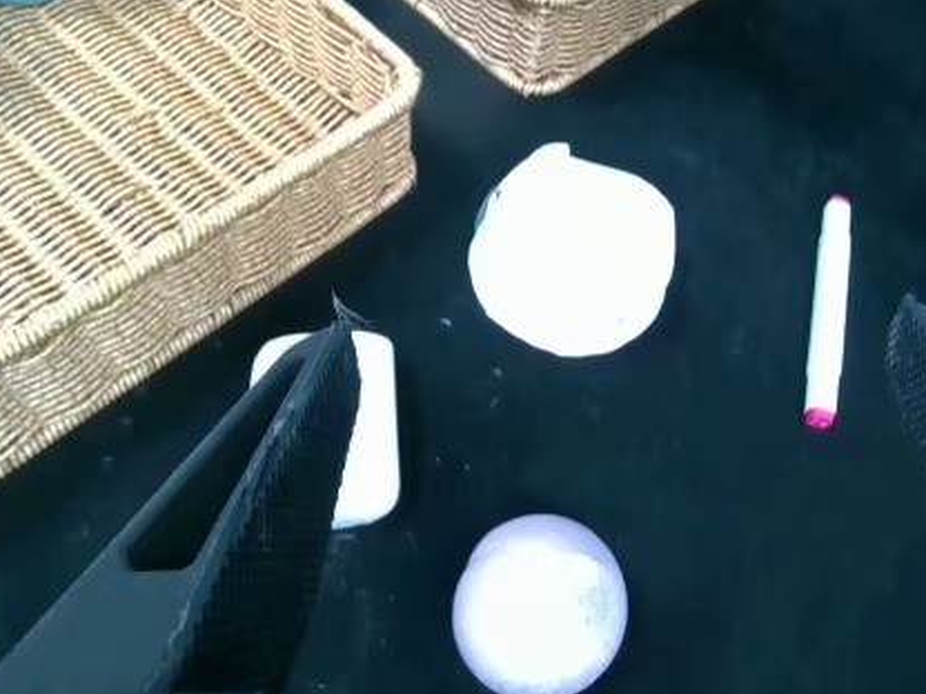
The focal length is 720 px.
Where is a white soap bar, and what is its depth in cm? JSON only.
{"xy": [575, 225], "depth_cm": 35.7}
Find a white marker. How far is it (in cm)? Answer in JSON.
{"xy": [833, 250], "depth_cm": 41.1}
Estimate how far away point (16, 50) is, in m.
0.380
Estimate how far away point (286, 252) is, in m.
0.338
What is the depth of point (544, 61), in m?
0.423
